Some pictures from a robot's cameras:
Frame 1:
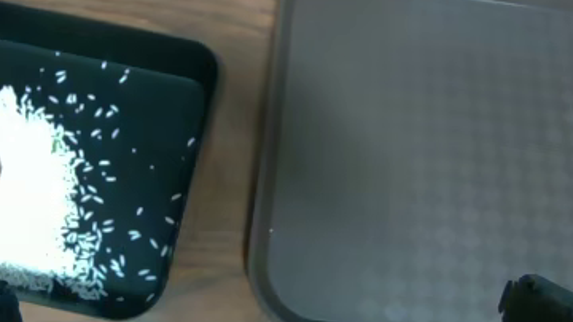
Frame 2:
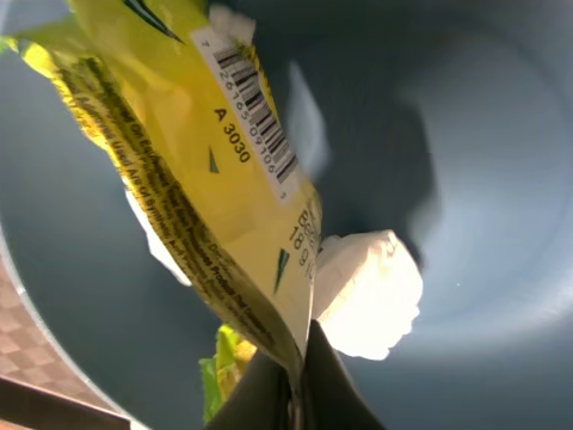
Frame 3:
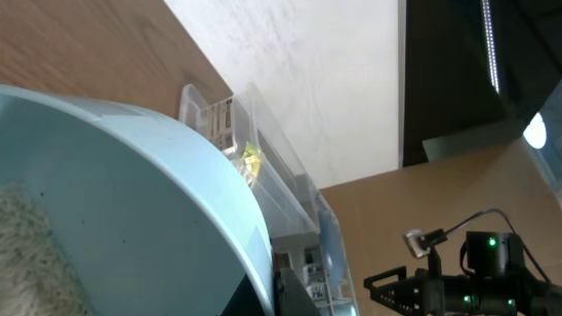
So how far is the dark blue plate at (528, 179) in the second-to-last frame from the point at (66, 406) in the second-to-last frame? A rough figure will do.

10in

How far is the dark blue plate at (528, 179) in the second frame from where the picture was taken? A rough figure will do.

5in

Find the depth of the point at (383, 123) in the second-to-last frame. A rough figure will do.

5in

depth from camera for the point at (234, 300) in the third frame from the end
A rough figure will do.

13in

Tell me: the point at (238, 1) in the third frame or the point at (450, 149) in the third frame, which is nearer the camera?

the point at (238, 1) in the third frame

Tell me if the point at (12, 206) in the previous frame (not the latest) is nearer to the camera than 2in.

no

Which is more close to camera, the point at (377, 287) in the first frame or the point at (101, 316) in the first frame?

the point at (101, 316) in the first frame

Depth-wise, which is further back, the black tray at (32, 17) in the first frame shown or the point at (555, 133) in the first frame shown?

the point at (555, 133) in the first frame shown

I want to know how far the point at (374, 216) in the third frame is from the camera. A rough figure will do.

48in

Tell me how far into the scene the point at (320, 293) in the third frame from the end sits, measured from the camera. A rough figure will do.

14in

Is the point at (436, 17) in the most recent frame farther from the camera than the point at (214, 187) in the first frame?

yes

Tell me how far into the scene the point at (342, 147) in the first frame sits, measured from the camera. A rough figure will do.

15in

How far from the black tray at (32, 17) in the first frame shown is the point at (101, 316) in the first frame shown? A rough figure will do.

8in

